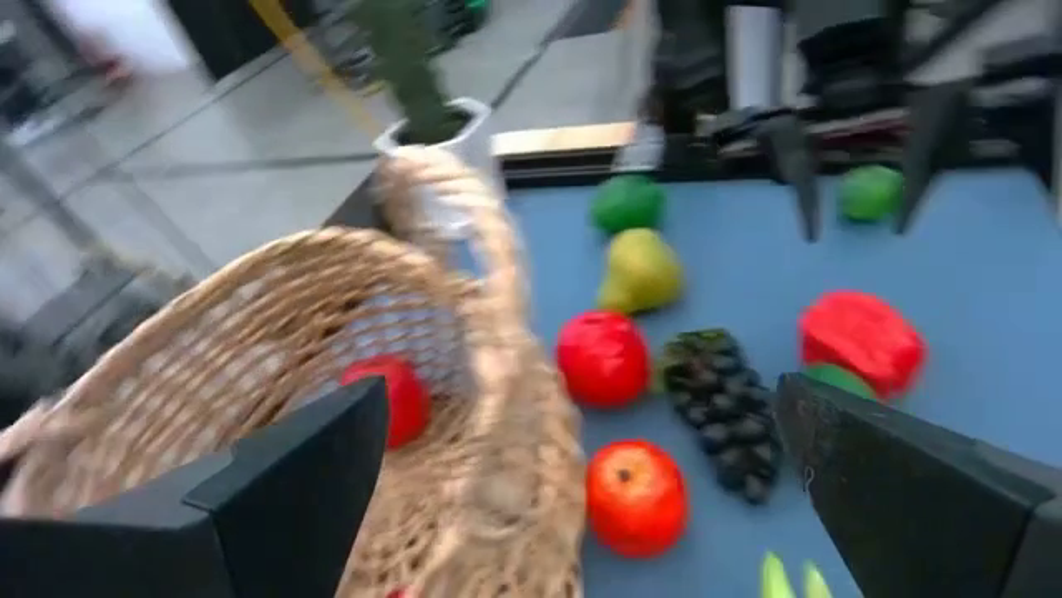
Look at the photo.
Input: Imagine arms parked at each side of the frame. Which arm, right or left, would need to stretch less to reach the basket at (341, 296)?
Output: left
Input: After spinning the image a half circle, would the basket at (341, 296) lie left or right of centre?
Output: right
